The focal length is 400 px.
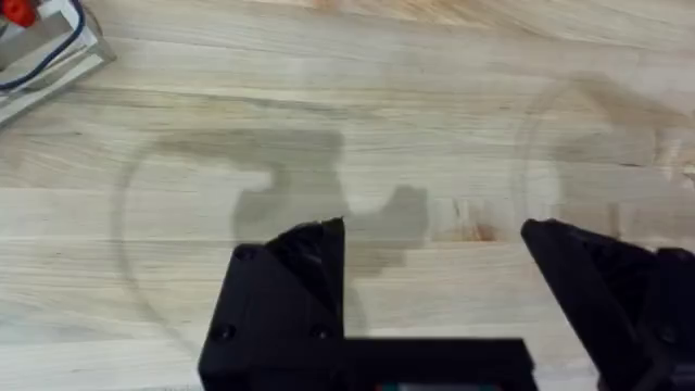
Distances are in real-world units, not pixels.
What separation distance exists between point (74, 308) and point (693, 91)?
71.9cm

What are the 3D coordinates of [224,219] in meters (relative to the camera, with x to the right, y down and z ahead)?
(-0.115, 0.020, 0.380)

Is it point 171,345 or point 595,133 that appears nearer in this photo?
point 171,345

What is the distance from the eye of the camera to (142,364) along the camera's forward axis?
1.213ft

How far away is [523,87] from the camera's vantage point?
0.437 metres

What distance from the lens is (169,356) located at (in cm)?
37.4

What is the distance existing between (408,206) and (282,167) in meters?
0.137

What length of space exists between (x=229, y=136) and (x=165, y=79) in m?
0.076

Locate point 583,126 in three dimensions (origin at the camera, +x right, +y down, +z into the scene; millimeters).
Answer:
(275, -84, 454)

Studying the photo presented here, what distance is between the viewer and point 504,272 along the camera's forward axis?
0.440 meters

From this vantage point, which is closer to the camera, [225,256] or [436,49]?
[225,256]

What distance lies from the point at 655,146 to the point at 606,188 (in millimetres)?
85

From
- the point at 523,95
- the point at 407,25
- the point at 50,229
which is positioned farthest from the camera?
the point at 523,95

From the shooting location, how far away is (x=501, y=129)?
434mm

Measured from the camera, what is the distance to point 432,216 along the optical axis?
0.421 metres

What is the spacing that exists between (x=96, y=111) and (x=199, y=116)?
0.088 metres

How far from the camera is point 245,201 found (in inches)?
15.09

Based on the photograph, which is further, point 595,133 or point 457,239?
point 595,133

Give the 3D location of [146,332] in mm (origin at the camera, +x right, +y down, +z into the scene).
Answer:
(-185, 125, 369)

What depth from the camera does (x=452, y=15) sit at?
0.418m

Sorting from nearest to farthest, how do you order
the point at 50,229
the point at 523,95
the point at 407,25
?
1. the point at 50,229
2. the point at 407,25
3. the point at 523,95

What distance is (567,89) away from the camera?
0.448m

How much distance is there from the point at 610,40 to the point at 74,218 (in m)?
0.595
